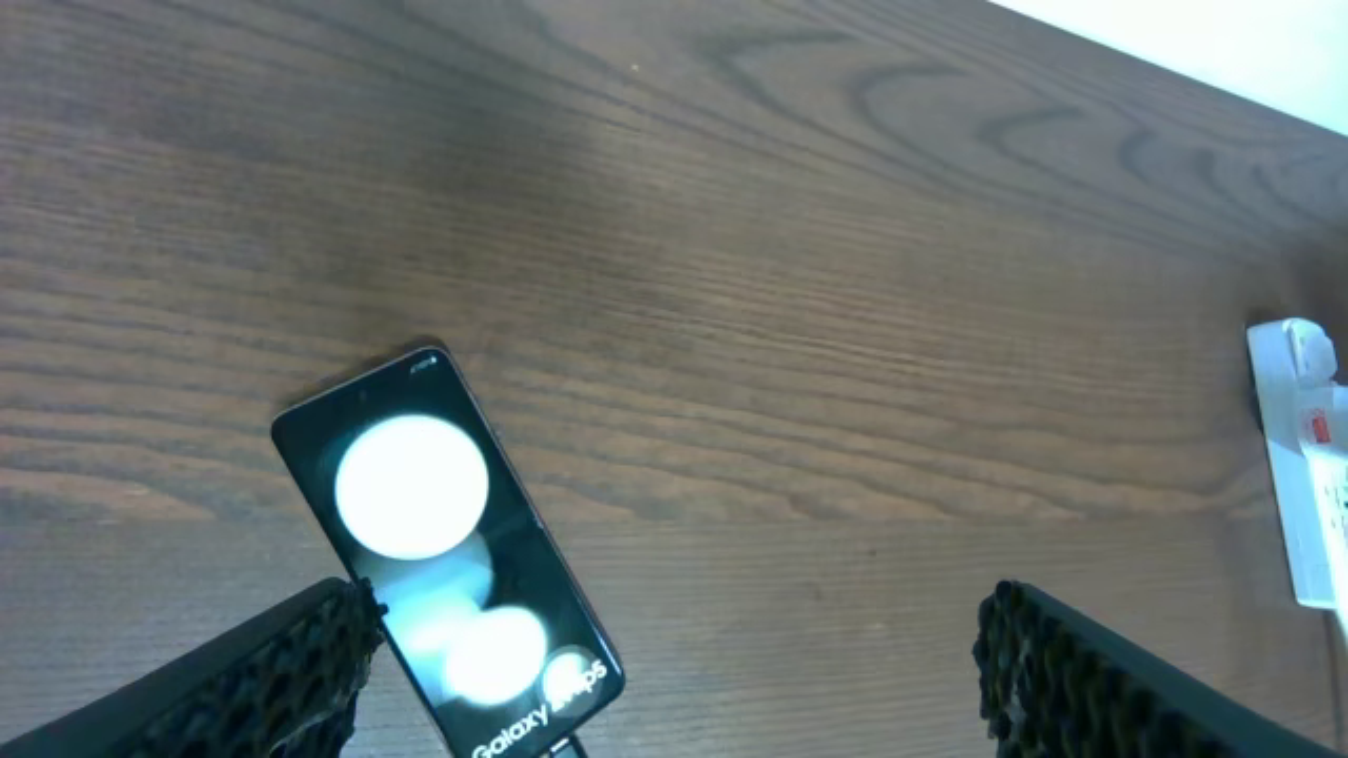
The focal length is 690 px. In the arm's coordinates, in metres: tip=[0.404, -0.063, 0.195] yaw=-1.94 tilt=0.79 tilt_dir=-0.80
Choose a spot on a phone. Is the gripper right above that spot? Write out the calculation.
Phone: at (386, 443)
Going straight down, the gripper lands at: (479, 573)
Offset right in the image ≈ -0.039 m
Offset up in the image ≈ 0.049 m
Image right, in the arm's axes = (cos(yaw), sin(yaw)) = (cos(-1.94), sin(-1.94)) = (-0.361, -0.933)
Image up, in the arm's axes = (-sin(yaw), cos(yaw)) = (0.933, -0.361)
Move = offset right * image right + offset up * image up = -0.039 * (-0.361, -0.933) + 0.049 * (0.933, -0.361) = (0.060, 0.019) m
Target = tip + move = (0.404, -0.063) + (0.060, 0.019) = (0.464, -0.044) m
Length of the move = sqrt(0.060^2 + 0.019^2) = 0.063 m
Lined up (within 0.02 m)? 0.063 >= 0.02, so no
